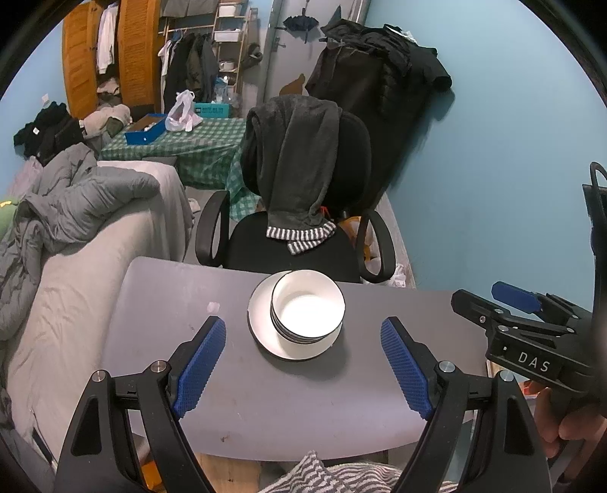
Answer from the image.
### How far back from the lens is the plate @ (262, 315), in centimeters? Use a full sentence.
In camera coordinates, the plate @ (262, 315) has a depth of 38.2 centimeters.

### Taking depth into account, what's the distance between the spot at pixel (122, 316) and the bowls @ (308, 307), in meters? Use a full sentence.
The Euclidean distance from the spot at pixel (122, 316) to the bowls @ (308, 307) measures 0.372 meters.

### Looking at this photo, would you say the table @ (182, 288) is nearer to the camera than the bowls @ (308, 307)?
No

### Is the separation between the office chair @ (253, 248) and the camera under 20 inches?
No

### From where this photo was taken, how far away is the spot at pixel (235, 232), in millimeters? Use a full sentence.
The distance from the camera to the spot at pixel (235, 232) is 786 millimeters.

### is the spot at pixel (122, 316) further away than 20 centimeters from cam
Yes

